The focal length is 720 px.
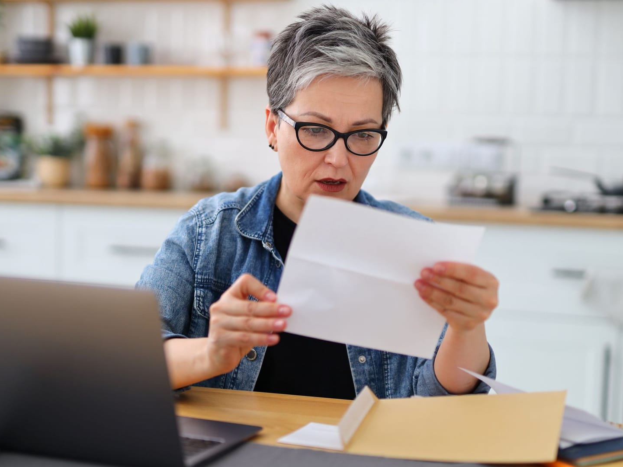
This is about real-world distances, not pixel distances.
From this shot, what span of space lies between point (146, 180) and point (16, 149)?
2.27ft

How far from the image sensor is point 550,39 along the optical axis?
9.44 feet

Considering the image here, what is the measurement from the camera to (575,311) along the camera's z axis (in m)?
2.26

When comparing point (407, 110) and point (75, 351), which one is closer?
point (75, 351)

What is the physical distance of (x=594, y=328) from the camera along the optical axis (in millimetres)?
2235

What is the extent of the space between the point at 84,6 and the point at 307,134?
2.59 meters

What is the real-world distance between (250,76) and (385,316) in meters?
2.47

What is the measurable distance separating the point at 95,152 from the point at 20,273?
0.69 meters

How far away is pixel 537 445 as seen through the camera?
78 centimetres

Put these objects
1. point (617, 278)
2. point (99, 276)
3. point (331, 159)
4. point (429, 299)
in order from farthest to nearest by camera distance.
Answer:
point (99, 276) > point (617, 278) > point (331, 159) > point (429, 299)

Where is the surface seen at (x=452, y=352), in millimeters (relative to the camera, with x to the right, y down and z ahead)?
(202, 171, 1028)

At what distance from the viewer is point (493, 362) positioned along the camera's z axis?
107cm

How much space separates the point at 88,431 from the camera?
0.73m

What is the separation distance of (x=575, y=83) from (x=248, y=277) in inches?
93.8

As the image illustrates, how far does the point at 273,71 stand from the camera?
1241mm

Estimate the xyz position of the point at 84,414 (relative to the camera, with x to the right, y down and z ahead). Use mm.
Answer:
(-227, 181, 720)

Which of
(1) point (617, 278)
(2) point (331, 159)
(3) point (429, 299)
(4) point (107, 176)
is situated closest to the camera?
(3) point (429, 299)

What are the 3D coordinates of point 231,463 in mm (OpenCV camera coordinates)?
(-85, 244, 764)

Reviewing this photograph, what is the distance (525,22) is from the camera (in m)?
2.90

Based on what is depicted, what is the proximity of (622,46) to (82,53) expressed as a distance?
7.51 ft

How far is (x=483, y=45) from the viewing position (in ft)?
9.66

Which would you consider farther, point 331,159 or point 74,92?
point 74,92

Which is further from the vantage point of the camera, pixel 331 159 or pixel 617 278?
pixel 617 278
